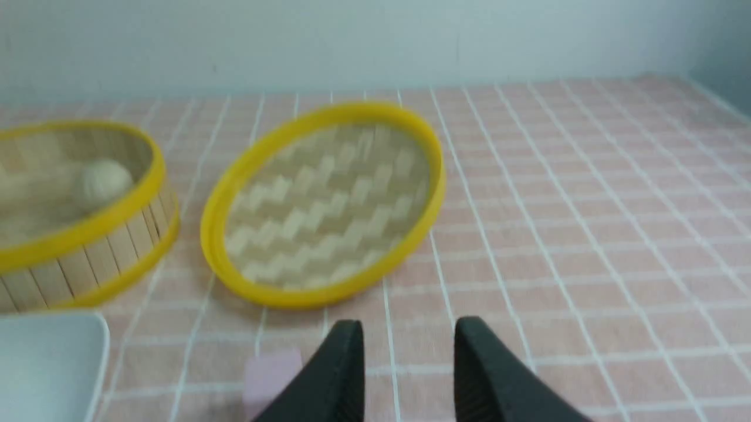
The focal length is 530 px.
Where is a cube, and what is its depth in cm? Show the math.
Pixel: (270, 375)
Opposite edges: (242, 399), (294, 347)
Size in pixels = sqrt((294 - 242)^2 + (399 - 347)^2) = 74 px
Actual size ≈ 4.4 cm
Distance = focal length * actual size / size in pixels = 530 * 4.4 / 74 = 31.5 cm
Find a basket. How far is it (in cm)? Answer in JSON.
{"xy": [88, 257], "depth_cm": 41.5}
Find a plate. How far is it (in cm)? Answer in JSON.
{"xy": [47, 363], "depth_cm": 37.9}
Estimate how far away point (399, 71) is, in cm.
77.3
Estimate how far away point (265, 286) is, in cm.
43.7
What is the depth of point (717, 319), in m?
0.404
